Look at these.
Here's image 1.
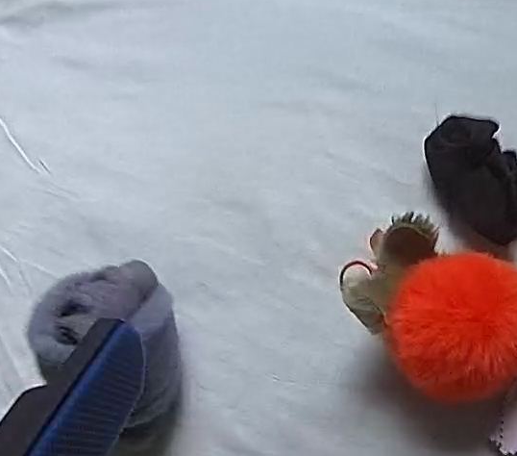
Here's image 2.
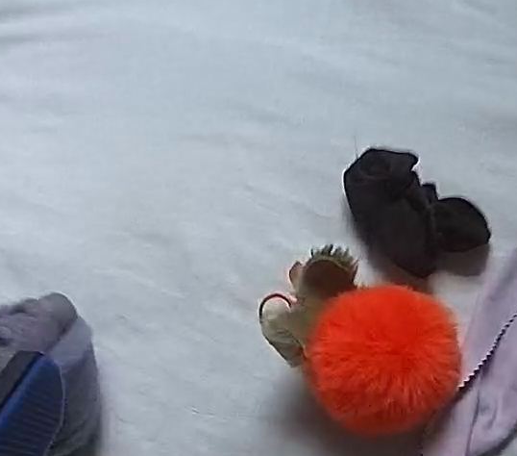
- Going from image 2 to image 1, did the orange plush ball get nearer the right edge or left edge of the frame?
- Right edge
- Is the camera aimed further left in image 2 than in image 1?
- No
